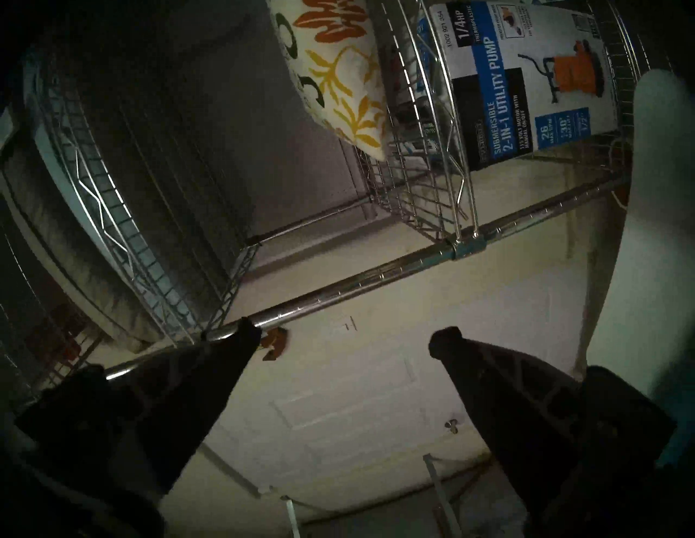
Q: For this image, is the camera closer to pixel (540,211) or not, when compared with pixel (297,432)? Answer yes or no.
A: yes
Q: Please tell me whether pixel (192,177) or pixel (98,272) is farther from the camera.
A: Pixel (192,177) is deeper.
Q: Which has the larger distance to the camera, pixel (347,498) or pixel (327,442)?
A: I'd go with pixel (347,498).
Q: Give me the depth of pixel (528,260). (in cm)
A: Around 94.6cm.
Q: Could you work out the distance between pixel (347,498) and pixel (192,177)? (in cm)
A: Around 186.0cm.
